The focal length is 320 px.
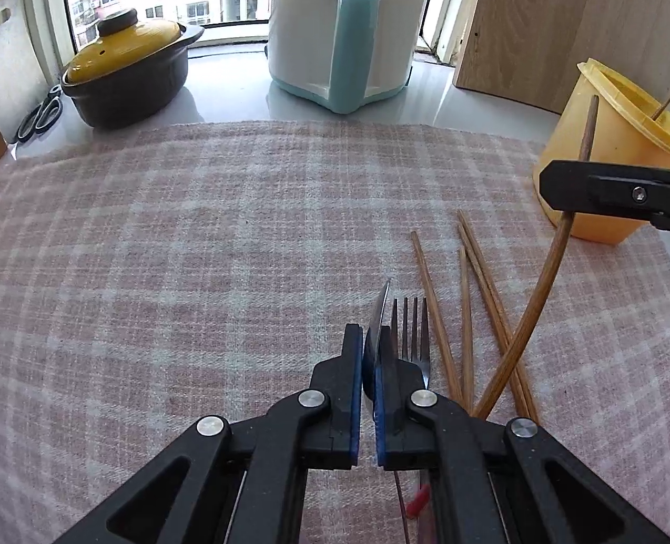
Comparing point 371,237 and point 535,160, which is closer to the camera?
point 371,237

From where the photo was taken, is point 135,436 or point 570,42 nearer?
point 135,436

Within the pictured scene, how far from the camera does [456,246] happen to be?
227 mm

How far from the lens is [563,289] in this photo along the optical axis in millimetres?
215

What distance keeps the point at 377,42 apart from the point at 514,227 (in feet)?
0.681

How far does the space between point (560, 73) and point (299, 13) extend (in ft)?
1.284

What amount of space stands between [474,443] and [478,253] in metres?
0.183

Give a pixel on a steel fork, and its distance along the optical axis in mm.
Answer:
(417, 336), 189 mm

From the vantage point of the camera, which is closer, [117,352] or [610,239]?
[117,352]

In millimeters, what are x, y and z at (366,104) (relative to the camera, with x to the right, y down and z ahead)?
(30, -176, 308)

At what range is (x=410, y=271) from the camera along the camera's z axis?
0.214m

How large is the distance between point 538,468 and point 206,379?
0.550ft

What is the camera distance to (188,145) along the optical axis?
0.263m

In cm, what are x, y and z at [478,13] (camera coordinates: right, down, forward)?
(17.4, -32.5, 28.0)

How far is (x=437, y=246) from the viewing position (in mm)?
226

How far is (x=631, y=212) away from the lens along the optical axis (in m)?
0.070

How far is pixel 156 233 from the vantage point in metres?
0.214

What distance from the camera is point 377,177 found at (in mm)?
256
